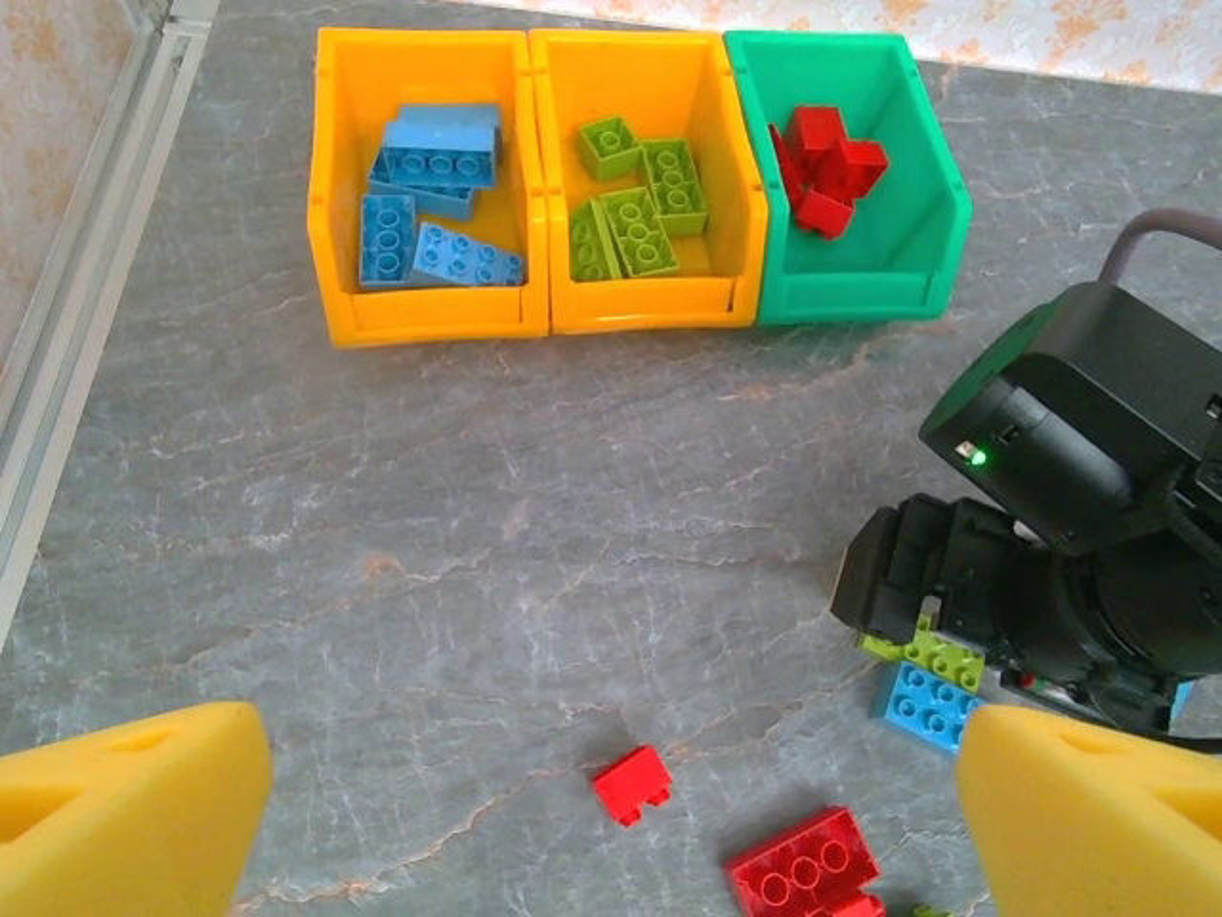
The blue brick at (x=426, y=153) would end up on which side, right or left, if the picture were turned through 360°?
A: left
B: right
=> A
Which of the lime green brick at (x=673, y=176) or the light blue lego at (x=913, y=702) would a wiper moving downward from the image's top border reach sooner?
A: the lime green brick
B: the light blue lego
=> A
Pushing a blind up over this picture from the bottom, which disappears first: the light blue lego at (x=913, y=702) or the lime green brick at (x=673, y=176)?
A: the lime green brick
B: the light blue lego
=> B
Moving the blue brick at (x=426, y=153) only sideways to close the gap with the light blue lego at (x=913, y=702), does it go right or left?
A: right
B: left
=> A
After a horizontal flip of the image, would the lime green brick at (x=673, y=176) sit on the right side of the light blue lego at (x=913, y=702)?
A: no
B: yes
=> B
